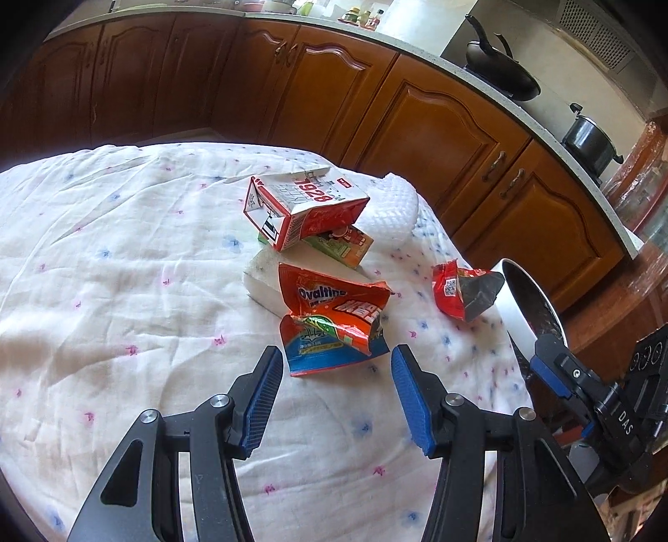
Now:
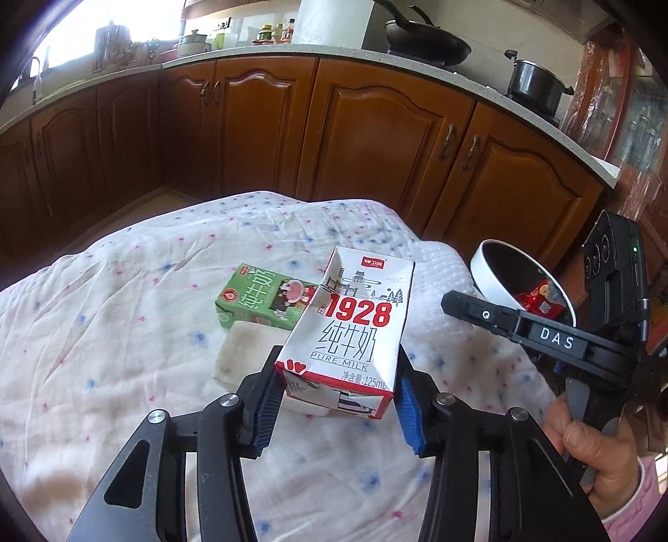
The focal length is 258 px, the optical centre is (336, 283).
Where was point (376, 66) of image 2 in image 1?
[450, 77]
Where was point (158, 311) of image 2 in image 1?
[197, 210]
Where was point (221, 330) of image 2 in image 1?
[256, 243]
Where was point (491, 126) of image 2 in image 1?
[538, 164]
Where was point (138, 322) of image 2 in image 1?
[175, 213]
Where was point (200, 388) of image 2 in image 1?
[221, 286]
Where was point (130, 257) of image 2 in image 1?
[183, 159]
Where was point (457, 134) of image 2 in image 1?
[505, 162]
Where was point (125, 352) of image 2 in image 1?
[153, 235]
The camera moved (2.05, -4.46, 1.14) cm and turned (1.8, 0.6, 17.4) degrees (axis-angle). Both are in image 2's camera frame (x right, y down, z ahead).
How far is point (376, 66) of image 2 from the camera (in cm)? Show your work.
Same point in image 1: (450, 77)
Lens distortion: too large to triangulate
Depth ≈ 50.0 cm
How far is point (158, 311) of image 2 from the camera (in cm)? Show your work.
Same point in image 1: (197, 210)
Lens distortion: too large to triangulate
Depth ≈ 18.9 cm
